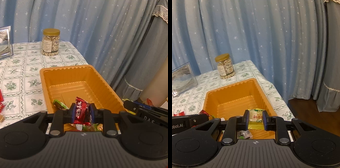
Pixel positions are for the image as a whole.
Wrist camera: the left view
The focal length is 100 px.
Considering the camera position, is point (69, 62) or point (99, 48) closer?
point (69, 62)

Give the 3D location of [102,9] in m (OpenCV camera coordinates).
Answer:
(0.173, -0.671, 0.665)

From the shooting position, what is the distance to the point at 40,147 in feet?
0.144

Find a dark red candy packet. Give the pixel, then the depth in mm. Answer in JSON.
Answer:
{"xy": [82, 111], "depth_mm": 141}

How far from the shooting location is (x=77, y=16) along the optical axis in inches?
25.46

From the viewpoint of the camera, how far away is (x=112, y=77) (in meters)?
1.388

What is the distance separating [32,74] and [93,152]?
0.392 m

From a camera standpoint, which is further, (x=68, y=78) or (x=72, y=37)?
(x=72, y=37)

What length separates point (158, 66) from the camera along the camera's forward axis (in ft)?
3.096

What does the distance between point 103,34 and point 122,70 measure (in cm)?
68.3

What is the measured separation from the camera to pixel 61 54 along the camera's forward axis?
0.535 meters

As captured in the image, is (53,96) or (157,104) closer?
(53,96)

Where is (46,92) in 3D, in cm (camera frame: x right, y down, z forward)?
(-10.0, 2.4, 24.2)

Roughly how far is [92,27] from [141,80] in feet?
2.893

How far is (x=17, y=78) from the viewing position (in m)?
0.320

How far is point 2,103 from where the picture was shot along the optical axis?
9.06 inches

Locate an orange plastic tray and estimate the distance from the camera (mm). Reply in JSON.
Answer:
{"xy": [73, 72], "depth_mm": 368}

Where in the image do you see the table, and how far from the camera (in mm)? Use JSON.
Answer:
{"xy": [21, 72], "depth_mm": 349}

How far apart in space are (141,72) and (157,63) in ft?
0.808

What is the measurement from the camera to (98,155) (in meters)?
0.042

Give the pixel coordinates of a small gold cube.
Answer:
[0,118]

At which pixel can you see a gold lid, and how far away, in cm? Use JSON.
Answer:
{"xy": [51, 32], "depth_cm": 41.9}
